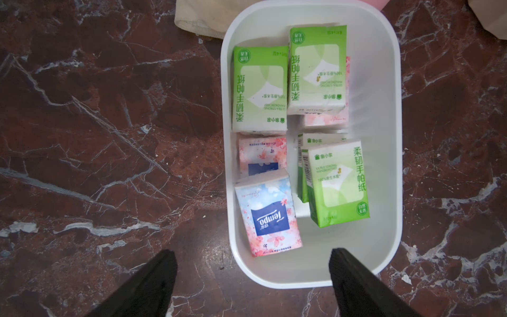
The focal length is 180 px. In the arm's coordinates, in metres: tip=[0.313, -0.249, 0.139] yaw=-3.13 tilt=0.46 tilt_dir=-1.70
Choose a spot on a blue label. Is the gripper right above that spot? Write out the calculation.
Blue label: at (270, 217)
Spot straight below the gripper: (246, 213)
Error right in the image ≈ 0.022 m
Error up in the image ≈ -0.003 m
Image right, in the arm's axes = (cos(yaw), sin(yaw)) = (cos(-3.13), sin(-3.13)) = (-1.000, -0.012)
Image up, in the arm's axes = (-sin(yaw), cos(yaw)) = (0.012, -1.000)
Move = error right × image right + error up × image up = 0.022 × (-1.000, -0.012) + (-0.003) × (0.012, -1.000) = (-0.022, 0.003) m
Goal = tip + move = (0.313, -0.249) + (-0.022, 0.003) = (0.291, -0.246) m
Distance to move = √((-0.022)² + 0.003²) = 0.022 m
Lined up (within 0.02 m)? 0.022 ≥ 0.02, so no
